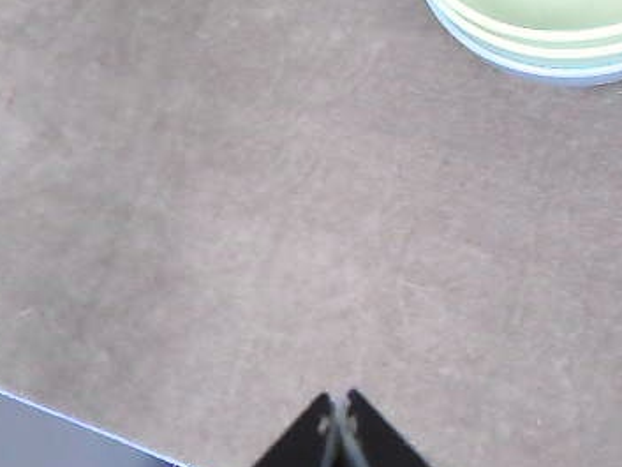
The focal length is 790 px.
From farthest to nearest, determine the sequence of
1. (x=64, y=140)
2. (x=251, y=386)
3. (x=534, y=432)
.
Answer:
(x=64, y=140) → (x=251, y=386) → (x=534, y=432)

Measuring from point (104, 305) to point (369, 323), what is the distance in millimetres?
137

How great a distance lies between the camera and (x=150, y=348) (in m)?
0.388

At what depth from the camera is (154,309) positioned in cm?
39.2

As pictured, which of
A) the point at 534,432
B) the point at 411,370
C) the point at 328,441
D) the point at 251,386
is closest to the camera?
the point at 328,441

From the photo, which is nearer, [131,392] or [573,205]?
[573,205]

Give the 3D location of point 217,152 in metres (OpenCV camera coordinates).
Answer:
(-0.046, -0.040, 0.398)

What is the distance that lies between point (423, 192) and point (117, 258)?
0.158 m

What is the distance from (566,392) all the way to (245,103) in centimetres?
20.4

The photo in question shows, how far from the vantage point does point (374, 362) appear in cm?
35.1

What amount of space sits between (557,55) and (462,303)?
0.114 m

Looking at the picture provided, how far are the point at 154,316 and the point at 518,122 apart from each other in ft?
0.642

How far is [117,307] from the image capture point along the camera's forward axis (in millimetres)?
398

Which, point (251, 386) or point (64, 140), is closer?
point (251, 386)

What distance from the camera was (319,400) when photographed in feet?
0.419

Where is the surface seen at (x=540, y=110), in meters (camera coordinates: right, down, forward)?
(0.101, -0.054, 0.349)

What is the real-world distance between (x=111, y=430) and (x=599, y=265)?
0.785 feet

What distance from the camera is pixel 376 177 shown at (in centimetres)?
36.9

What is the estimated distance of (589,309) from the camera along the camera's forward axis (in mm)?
326

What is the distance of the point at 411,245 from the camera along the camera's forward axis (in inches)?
14.04

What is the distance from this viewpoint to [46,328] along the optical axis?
0.409 metres

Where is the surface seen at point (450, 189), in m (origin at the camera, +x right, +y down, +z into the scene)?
(0.063, -0.020, 0.356)

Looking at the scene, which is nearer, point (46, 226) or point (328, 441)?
point (328, 441)
